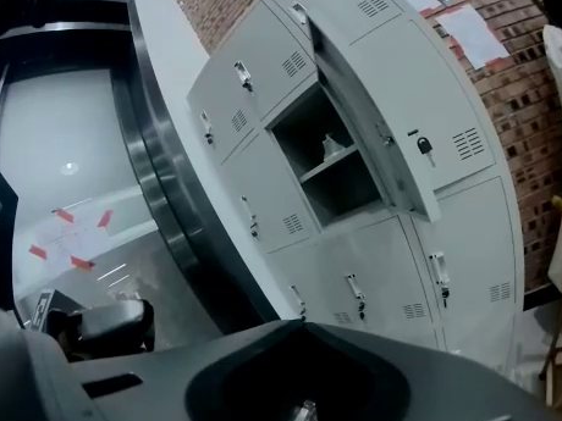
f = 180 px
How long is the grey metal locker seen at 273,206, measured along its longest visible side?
17.2 in.
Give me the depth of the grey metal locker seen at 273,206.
28.0 in.
